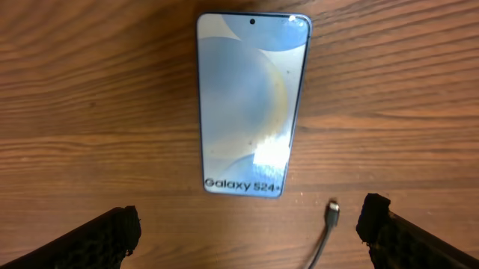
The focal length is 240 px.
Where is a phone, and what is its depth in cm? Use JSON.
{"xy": [253, 44], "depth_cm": 16.1}
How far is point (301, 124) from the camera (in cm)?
19.8
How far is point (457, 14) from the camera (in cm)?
15.0
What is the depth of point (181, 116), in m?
0.202
